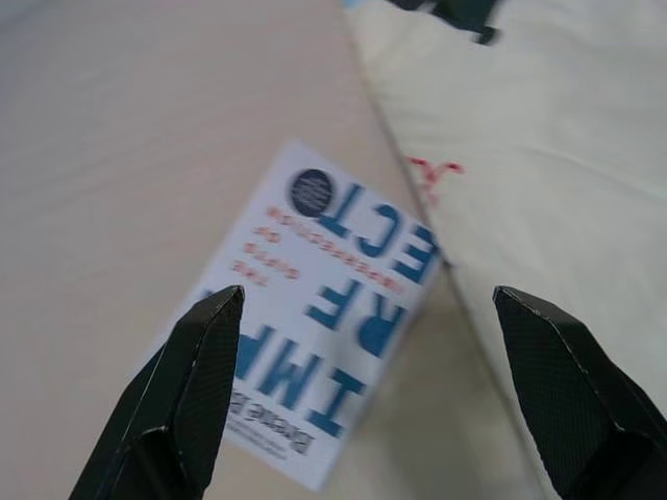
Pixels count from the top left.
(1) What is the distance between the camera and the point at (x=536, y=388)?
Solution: 9.1 cm
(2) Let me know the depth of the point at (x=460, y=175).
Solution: 27.8 cm
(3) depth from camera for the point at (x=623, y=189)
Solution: 24.7 cm
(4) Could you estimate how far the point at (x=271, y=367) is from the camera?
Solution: 27.6 cm
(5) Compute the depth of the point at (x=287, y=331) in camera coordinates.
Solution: 27.8 cm
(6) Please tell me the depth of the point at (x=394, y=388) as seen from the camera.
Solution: 28.0 cm
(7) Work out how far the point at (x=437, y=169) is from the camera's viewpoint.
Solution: 28.7 cm
